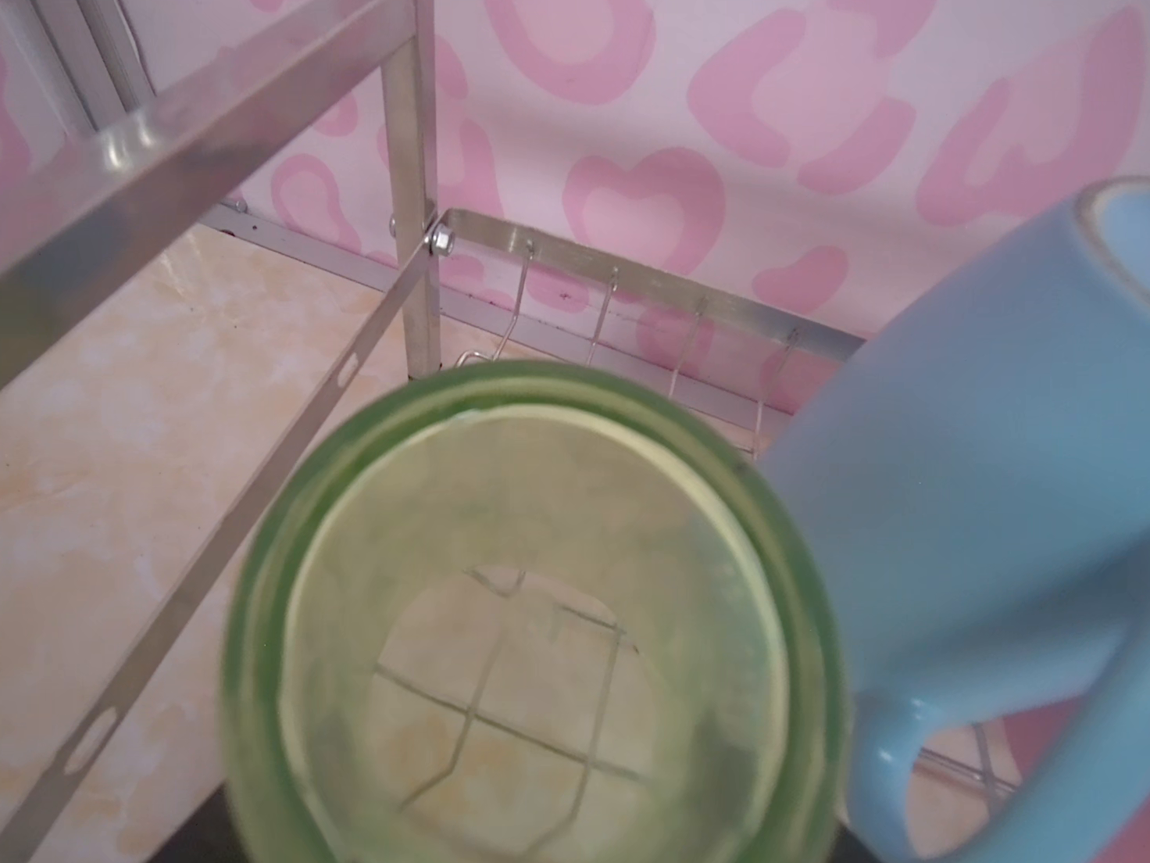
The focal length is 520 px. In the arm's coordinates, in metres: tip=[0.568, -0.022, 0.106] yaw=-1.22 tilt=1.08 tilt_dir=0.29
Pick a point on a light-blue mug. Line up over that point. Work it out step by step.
Light-blue mug: pixel (1023, 474)
Going straight down, the gripper lands at: (466, 801)
Error right in the picture ≈ 0.078 m
Error up in the picture ≈ 0.032 m
Picture right, in the arm's axes = (cos(yaw), sin(yaw)) = (cos(-1.22), sin(-1.22)) = (0.344, -0.939)
Picture up, in the arm's axes = (-sin(yaw), cos(yaw)) = (0.939, 0.344)
Move = error right × picture right + error up × picture up = 0.078 × (0.344, -0.939) + 0.032 × (0.939, 0.344) = (0.057, -0.062) m
Goal = tip + move = (0.568, -0.022) + (0.057, -0.062) = (0.625, -0.084) m
Distance to move = √(0.057² + (-0.062)²) = 0.084 m
Lined up before moving (within 0.02 m)? 0.084 ≥ 0.02, so no
